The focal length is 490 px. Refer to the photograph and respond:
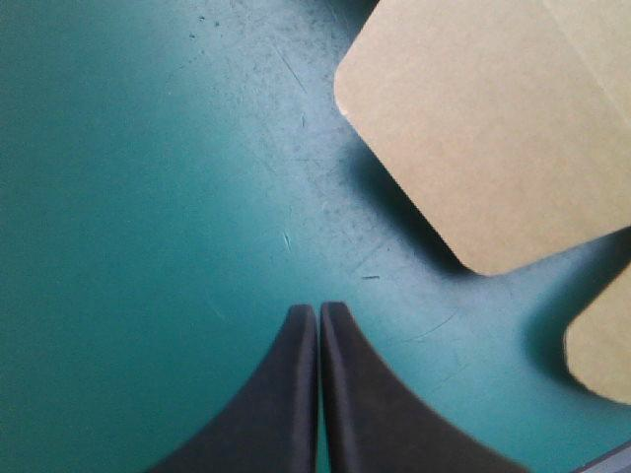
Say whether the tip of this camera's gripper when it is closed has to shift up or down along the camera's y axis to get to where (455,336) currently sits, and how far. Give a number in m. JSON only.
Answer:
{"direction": "down", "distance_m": 0.033}

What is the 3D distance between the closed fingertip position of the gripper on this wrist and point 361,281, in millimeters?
146

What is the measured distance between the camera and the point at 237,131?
0.29 metres

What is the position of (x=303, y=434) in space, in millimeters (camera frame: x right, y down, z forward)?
(-1, 31, 68)

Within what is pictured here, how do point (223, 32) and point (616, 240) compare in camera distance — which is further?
point (223, 32)

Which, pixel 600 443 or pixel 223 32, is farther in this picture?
pixel 223 32

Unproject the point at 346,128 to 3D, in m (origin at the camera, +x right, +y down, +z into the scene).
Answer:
(0.020, -0.048, 0.281)

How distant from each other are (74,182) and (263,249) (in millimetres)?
119

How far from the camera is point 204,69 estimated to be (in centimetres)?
29.5

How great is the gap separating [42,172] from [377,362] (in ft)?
0.88

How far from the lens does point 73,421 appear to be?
0.26 meters

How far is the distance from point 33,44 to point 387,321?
27.3 cm

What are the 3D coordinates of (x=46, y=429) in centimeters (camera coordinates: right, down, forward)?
(-14.0, 11.5, 26.1)

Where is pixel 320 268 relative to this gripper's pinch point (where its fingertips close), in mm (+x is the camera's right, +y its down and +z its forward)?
(3, -1, 147)

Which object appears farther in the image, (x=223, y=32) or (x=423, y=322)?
(x=223, y=32)

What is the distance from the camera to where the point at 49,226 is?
11.13 inches

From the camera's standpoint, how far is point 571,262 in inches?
10.16

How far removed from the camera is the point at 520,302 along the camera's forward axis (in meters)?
0.26

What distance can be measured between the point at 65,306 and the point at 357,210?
0.559 ft

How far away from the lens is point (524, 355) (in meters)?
0.25

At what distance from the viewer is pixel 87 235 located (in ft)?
0.92

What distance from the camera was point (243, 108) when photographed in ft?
0.94

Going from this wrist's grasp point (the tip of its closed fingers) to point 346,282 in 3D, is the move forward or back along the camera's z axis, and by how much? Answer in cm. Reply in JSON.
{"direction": "forward", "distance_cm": 14.4}

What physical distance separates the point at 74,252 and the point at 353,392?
0.24m

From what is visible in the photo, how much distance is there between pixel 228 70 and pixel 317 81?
5.5 centimetres
